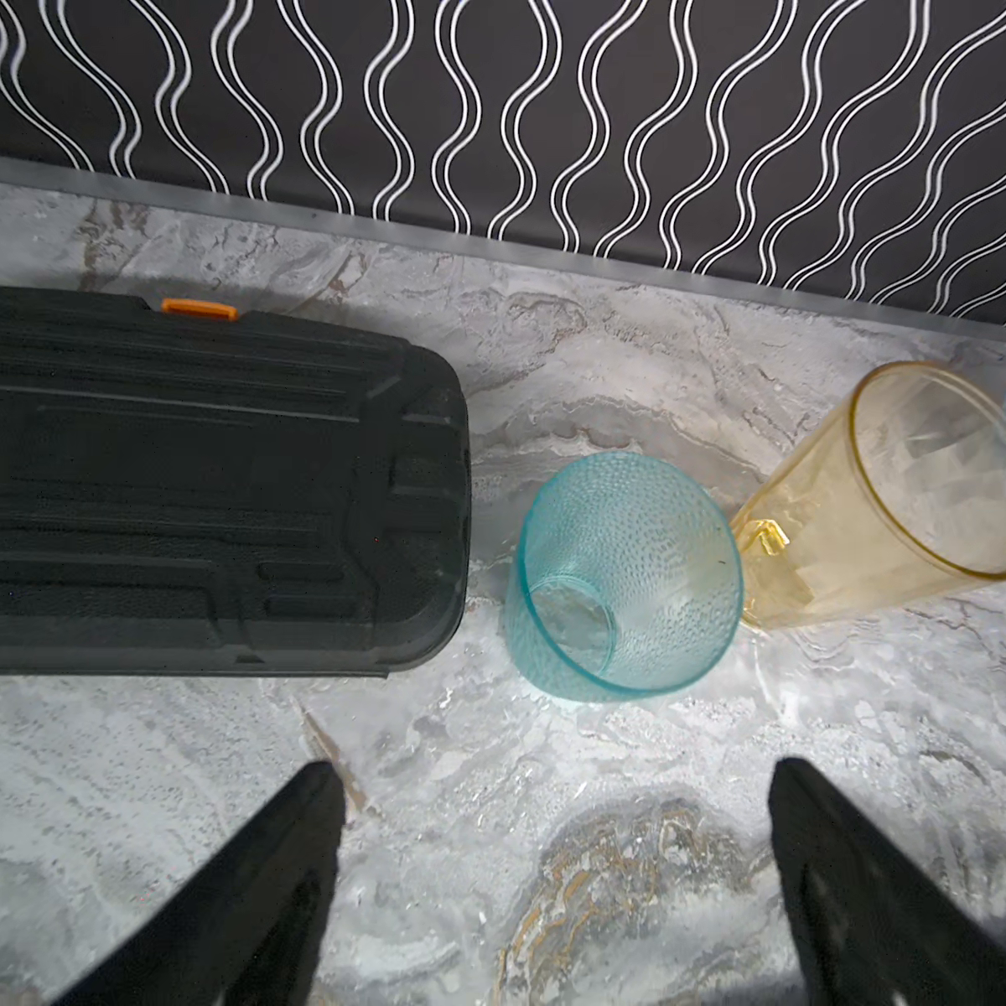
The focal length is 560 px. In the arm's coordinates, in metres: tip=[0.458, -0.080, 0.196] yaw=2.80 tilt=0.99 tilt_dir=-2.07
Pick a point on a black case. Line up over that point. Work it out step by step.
Black case: pixel (73, 479)
Spot straight below the gripper: (466, 803)
Offset right in the picture ≈ -0.157 m
Offset up in the picture ≈ 0.098 m
Picture right, in the arm's axes = (cos(yaw), sin(yaw)) = (cos(2.80), sin(2.80)) = (-0.942, 0.335)
Picture up, in the arm's axes = (-sin(yaw), cos(yaw)) = (-0.335, -0.942)
Move = offset right * picture right + offset up * picture up = -0.157 * (-0.942, 0.335) + 0.098 * (-0.335, -0.942) = (0.115, -0.145) m
New position = tip + move = (0.458, -0.080) + (0.115, -0.145) = (0.573, -0.225) m
Distance to move = sqrt(0.115^2 + (-0.145)^2) = 0.185 m
Lined up before moving (within 0.02 m)? 0.185 >= 0.02, so no
